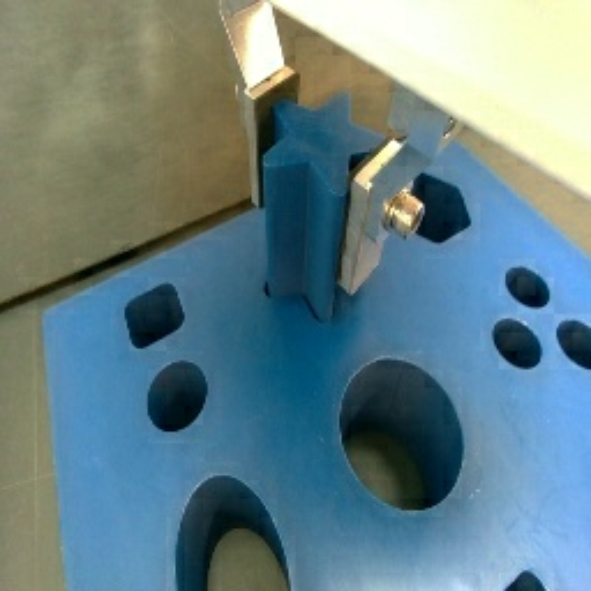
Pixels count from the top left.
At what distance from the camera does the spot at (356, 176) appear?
around 4.3in
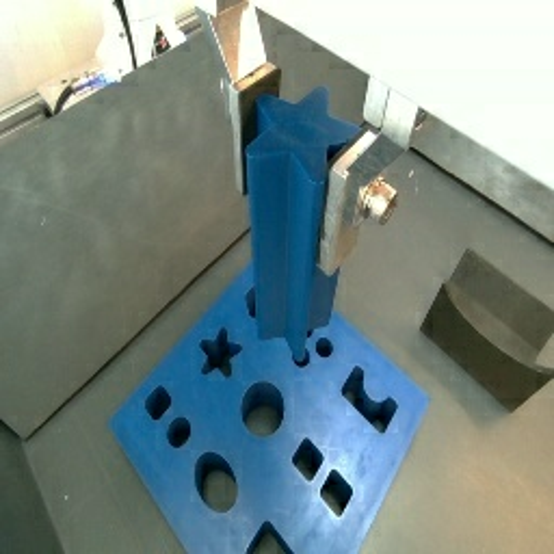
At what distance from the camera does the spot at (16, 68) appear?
around 25.8in
